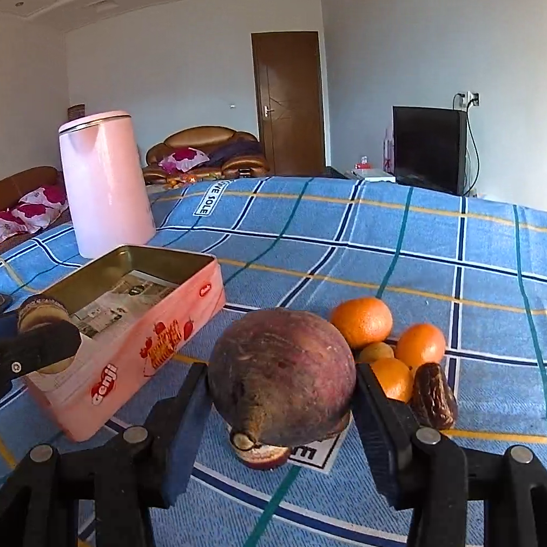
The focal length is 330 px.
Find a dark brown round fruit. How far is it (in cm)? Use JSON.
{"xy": [282, 369], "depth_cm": 9.3}
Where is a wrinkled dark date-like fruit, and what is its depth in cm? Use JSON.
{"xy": [432, 401], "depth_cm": 16.5}
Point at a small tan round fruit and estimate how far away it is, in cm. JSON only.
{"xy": [378, 350], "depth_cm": 21.6}
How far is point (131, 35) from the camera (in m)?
3.154
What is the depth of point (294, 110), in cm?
403.2
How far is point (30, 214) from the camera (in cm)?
204.0
